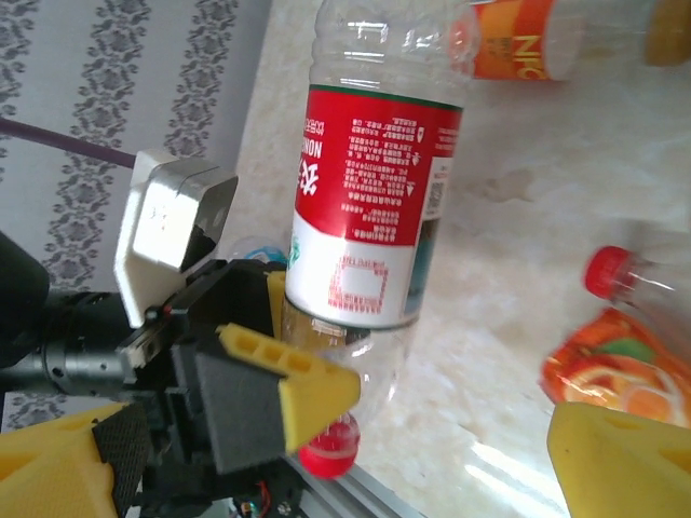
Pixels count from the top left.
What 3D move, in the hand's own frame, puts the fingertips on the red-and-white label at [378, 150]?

right: 11 millimeters, up: 43 millimeters and forward: 85 millimeters

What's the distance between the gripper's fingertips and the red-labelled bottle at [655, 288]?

211 millimeters

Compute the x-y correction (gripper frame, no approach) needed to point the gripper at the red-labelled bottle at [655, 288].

right: 165 millimeters and down: 37 millimeters

